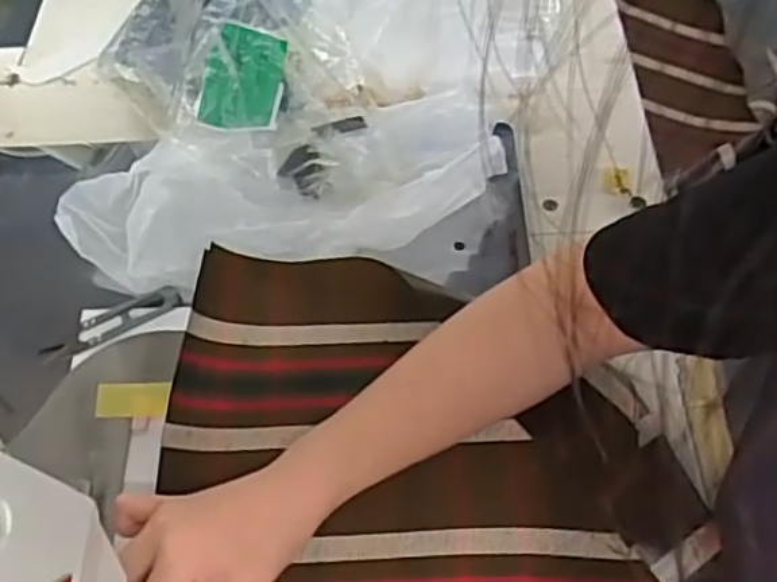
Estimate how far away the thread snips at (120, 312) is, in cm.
56.8
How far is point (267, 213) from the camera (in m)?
0.582
